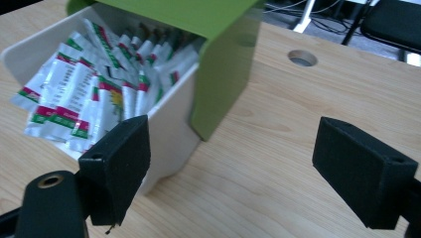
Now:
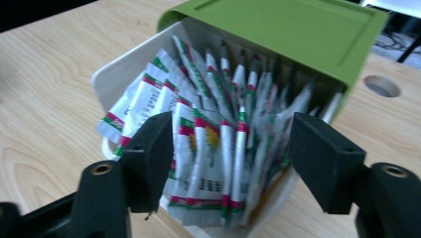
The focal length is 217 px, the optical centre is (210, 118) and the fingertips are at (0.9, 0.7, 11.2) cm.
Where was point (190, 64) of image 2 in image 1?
[101, 43]
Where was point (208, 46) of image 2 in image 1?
[126, 28]
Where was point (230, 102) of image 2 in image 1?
[136, 70]
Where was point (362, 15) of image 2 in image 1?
out of view
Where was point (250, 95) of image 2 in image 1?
[148, 61]
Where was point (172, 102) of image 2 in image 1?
[87, 76]
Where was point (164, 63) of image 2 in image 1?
[79, 44]
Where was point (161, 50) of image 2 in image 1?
[74, 31]
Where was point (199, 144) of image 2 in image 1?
[102, 102]
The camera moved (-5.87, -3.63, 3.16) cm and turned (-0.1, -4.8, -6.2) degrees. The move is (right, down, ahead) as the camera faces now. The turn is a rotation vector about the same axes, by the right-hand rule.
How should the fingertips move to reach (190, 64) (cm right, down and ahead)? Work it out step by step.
In image 1: (101, 43)
Lens distortion: small
Corrected for the turn = (101, 43) rotated by (0.1, 4.8, 6.2) degrees = (131, 35)
Disparity in x = 131 - 190 = -59 px
Pixels from centre = 131 - 210 = -79 px
Depth = (focal length * move right - pixels from centre * move ahead) / disparity = (217 * (-5.87) - (-79) * 3.16) / (-59) = (-1273.79 - (-249.64)) / (-59) = -1024.15 / (-59) = 17.4 cm
Right of the camera = (x - centre x) * depth / focal length = (190 - 210) * 17.4 / 217 = -1.6 cm
Down from the camera = (y - centre y) * depth / focal length = (64 - 118) * 17.4 / 217 = -4.3 cm
From the fingertips = (right, down, depth) - fingertips = (-1.6, -4.3, 17.4) - (0.9, 0.7, 11.2) = (-2.5, -5.0, 6.2) cm
Between the fingers? no
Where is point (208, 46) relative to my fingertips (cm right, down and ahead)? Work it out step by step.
In image 1: (126, 28)
Lens distortion: small
Corrected for the turn = (126, 28) rotated by (0.1, 4.8, 6.2) degrees = (156, 23)
Disparity in x = 156 - 208 = -52 px
Pixels from centre = 156 - 210 = -54 px
Depth = (focal length * move right - pixels from centre * move ahead) / disparity = (217 * (-5.87) - (-54) * 3.16) / (-52) = (-1273.79 - (-170.64)) / (-52) = -1103.15 / (-52) = 21.2 cm
Right of the camera: about -0.2 cm
Down from the camera: about -7.2 cm
From the fingertips = (right, down, depth) - fingertips = (-0.2, -7.2, 21.2) - (0.9, 0.7, 11.2) = (-1.1, -7.9, 10.0) cm
Between the fingers? no
